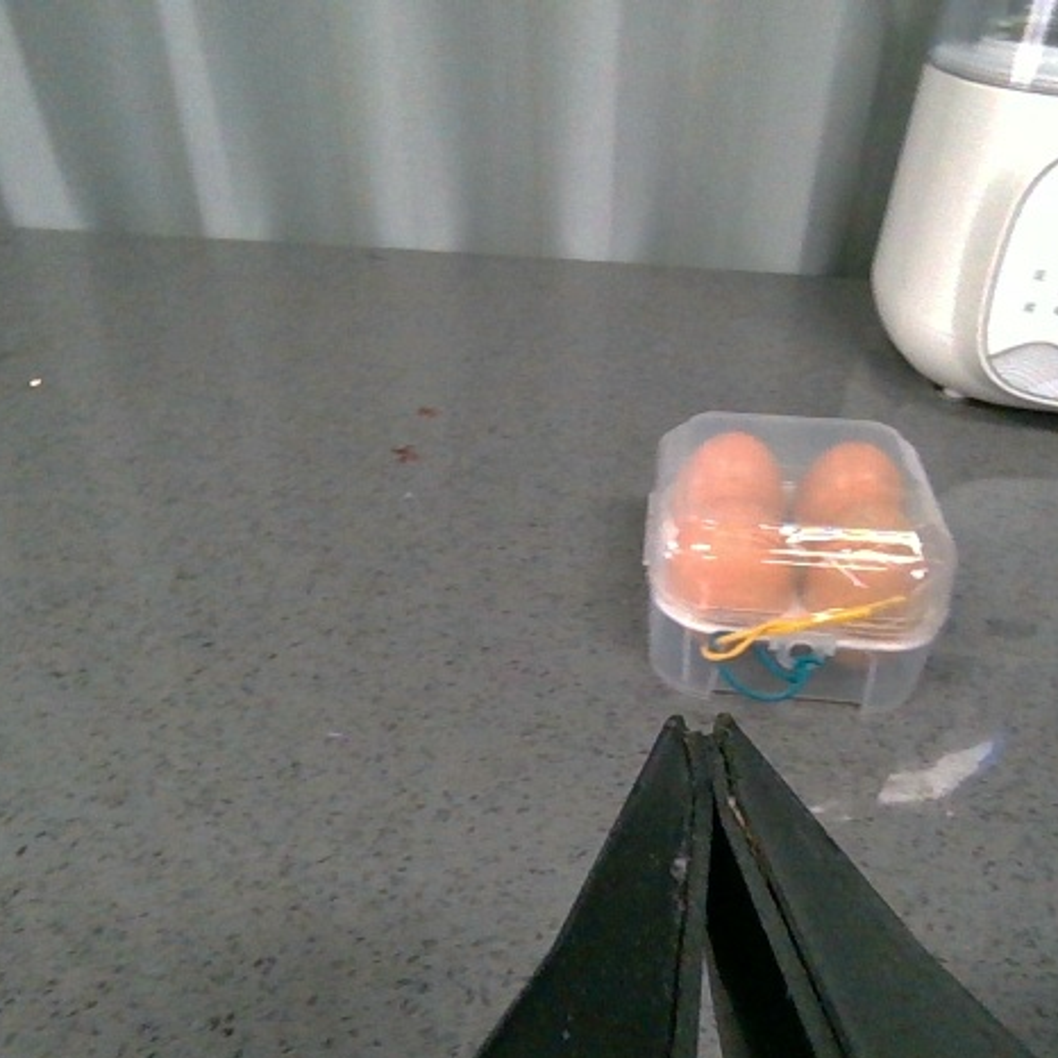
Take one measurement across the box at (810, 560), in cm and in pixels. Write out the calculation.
Actual span: about 9.6 cm
Opposite edges: (646, 547), (952, 572)
Span in the image = sqrt((952 - 646)^2 + (572 - 547)^2) = 307 px
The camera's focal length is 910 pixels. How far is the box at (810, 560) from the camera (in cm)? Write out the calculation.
Depth = focal length * actual span / span in the image = 910 * 9.6 / 307 = 28.5 cm
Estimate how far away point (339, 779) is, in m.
0.268
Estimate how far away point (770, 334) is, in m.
0.607
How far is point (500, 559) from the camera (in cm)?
36.7
